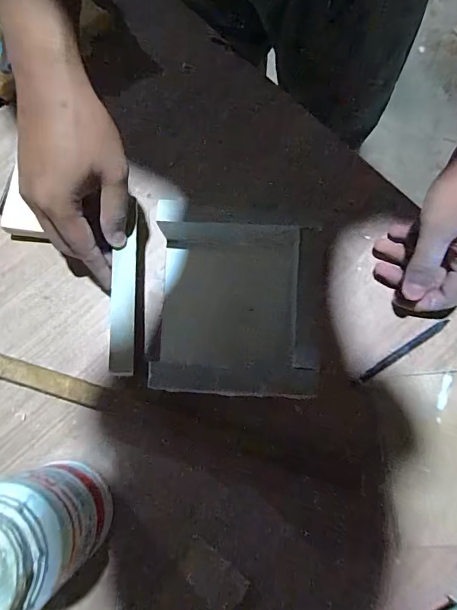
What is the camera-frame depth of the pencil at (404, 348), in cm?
34.9
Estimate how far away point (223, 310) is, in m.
0.35
